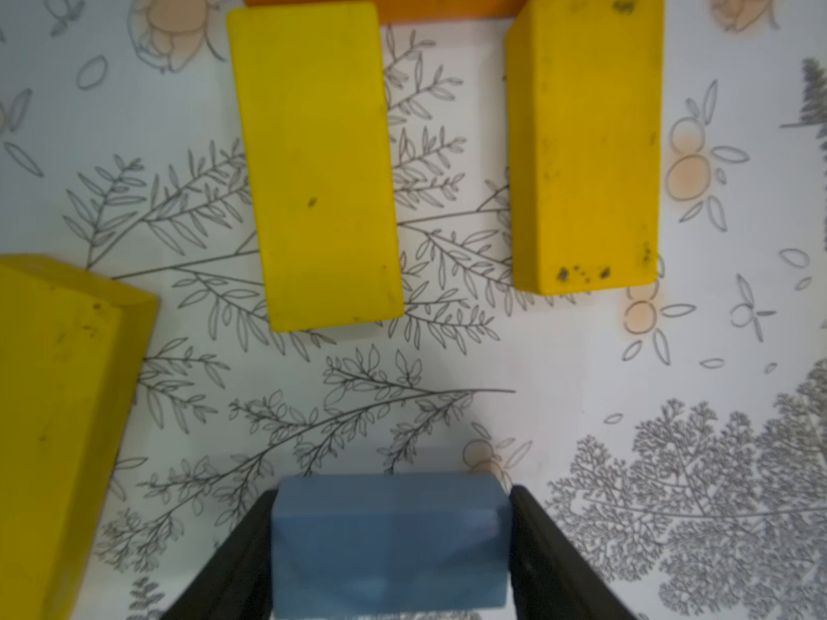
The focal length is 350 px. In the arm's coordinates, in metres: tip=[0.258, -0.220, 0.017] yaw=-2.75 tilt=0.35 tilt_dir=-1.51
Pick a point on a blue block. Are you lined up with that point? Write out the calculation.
Blue block: at (389, 541)
Where the gripper would land: (388, 505)
Offset right in the image ≈ -0.001 m
Offset up in the image ≈ -0.001 m
Image right, in the arm's axes = (cos(yaw), sin(yaw)) = (cos(-2.75), sin(-2.75)) = (-0.924, -0.382)
Image up, in the arm's axes = (-sin(yaw), cos(yaw)) = (0.382, -0.924)
Move = offset right * image right + offset up * image up = -0.001 * (-0.924, -0.382) + (-0.001) * (0.382, -0.924) = (0.001, 0.001) m
Target = tip + move = (0.258, -0.220) + (0.001, 0.001) = (0.259, -0.219) m
Distance to move = sqrt(0.001^2 + 0.001^2) = 0.001 m
Lined up (within 0.02 m)? 0.001 < 0.02, so yes
